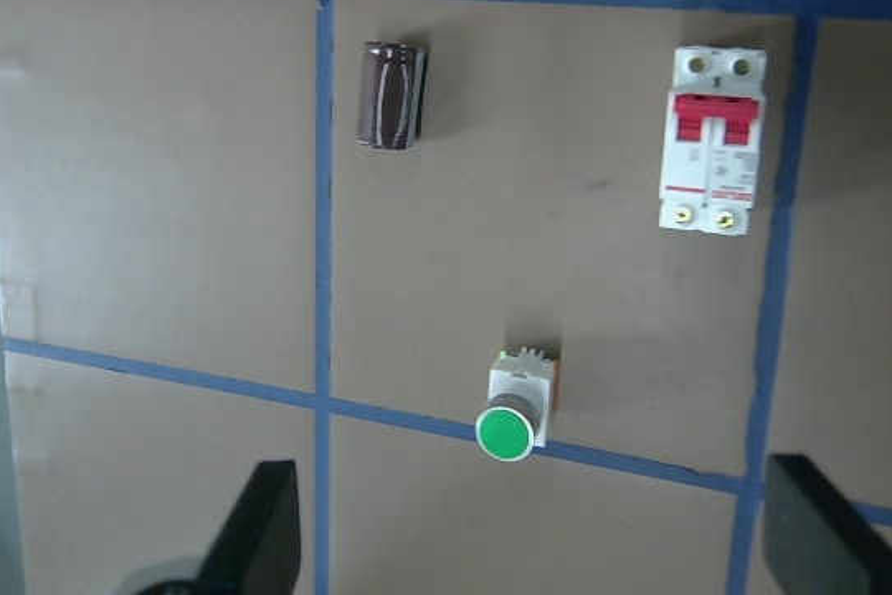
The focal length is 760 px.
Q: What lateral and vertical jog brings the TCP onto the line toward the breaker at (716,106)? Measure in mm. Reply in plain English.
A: About 83 mm to the right and 79 mm up.
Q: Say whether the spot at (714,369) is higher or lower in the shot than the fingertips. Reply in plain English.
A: The spot at (714,369) is higher in the shot.
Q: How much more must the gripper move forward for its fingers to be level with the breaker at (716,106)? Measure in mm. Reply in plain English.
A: The breaker at (716,106): 140 mm.
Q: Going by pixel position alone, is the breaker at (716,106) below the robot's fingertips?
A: No.
